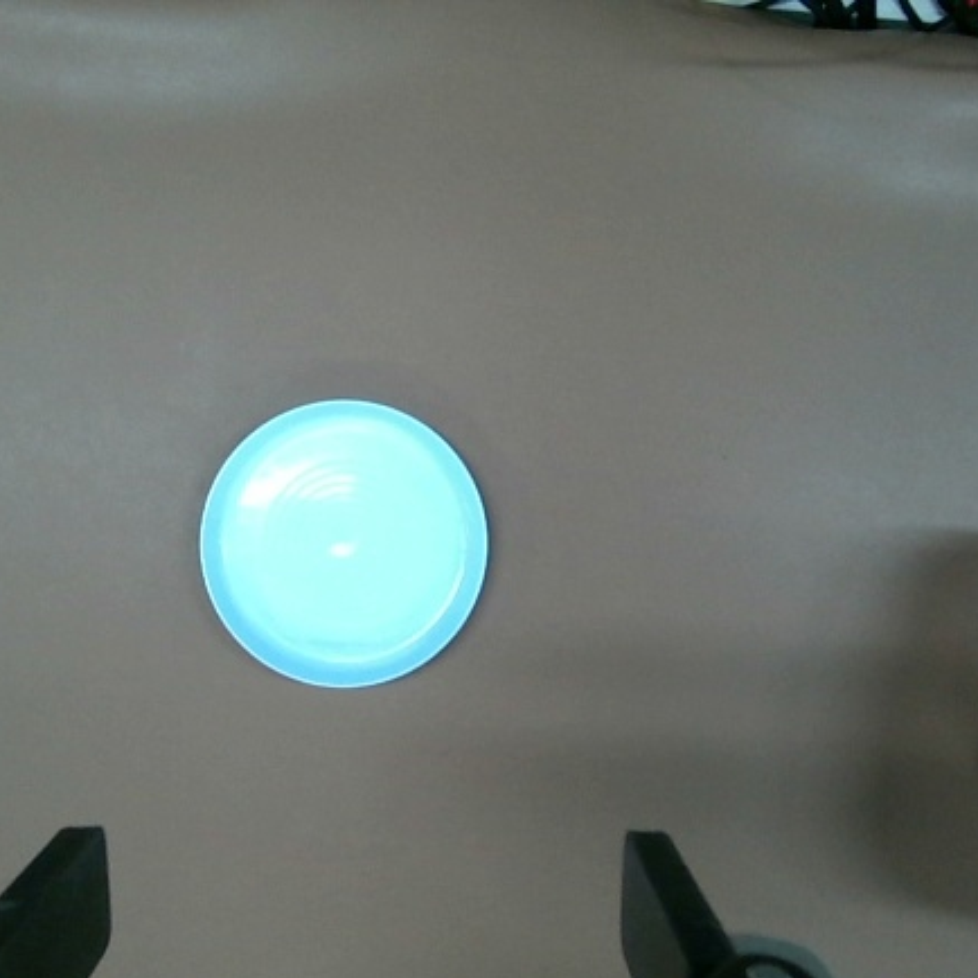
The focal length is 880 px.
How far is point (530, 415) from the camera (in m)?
0.580
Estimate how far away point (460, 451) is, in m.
0.581
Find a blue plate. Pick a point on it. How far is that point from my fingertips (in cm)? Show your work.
Where the fingertips would meet: at (364, 880), depth ≈ 16.4 cm
Blue plate: at (345, 523), depth ≈ 57.7 cm
Ahead = object depth - fingertip depth = 57.7 - 16.4 = 41.3 cm
Right of the fingertips ≈ -3.8 cm
Down from the fingertips ≈ -8.0 cm
Straight-line distance = √(ahead² + right² + down²) = √(41.3² + (-3.8)² + (-8.0)²) = 42.2 cm
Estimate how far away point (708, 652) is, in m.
0.581
